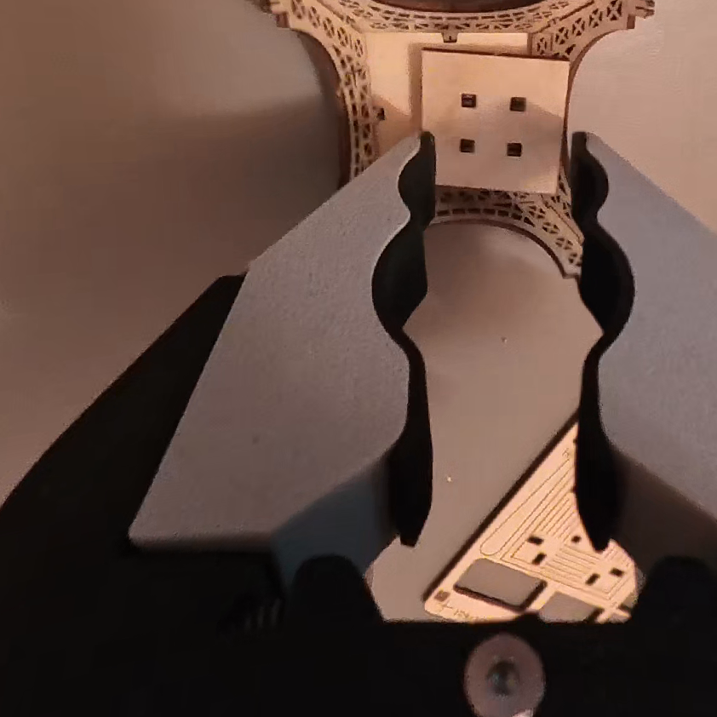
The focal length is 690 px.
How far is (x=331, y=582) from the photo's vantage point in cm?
6.6

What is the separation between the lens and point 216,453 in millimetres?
78

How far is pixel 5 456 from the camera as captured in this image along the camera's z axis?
215 mm

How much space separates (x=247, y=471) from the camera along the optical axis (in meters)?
0.076

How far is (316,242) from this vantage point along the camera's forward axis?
101mm

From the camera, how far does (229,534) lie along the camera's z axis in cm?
7.2

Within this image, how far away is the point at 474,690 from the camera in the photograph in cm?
5.6
